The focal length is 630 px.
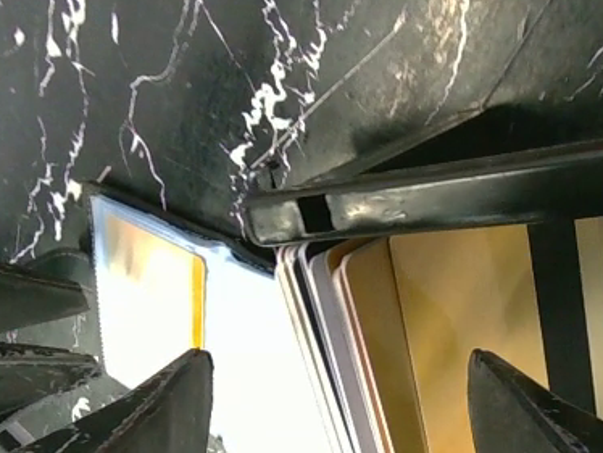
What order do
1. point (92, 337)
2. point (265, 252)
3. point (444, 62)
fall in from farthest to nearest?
point (92, 337), point (265, 252), point (444, 62)

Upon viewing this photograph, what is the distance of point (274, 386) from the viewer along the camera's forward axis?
245 millimetres

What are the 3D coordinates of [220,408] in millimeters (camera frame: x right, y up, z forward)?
(-36, -80, 275)

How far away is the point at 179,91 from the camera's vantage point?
9.16 inches

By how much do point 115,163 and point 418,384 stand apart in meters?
0.168

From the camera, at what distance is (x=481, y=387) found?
12.9 centimetres

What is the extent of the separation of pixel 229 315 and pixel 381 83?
0.345 ft

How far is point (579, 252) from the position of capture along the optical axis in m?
0.151

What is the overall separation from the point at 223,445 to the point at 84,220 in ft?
0.398

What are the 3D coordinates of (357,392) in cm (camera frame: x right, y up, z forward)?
(1.3, -3.8, 14.3)

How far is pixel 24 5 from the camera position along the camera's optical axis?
267mm

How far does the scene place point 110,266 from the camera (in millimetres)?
275

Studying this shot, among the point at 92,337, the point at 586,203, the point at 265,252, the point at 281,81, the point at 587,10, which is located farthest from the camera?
the point at 92,337

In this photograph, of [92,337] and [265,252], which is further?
[92,337]

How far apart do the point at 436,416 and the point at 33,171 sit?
22.9 centimetres

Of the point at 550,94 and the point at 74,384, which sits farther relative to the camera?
the point at 74,384

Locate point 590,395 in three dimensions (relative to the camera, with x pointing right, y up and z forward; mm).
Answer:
(76, -44, 157)

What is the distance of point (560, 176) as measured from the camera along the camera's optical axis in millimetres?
88

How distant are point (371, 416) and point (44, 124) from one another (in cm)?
21.0

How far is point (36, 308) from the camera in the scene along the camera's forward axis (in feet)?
0.843

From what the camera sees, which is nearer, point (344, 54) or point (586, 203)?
point (586, 203)

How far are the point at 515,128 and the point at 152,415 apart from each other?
0.118 m

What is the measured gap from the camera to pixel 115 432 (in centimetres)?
9.3
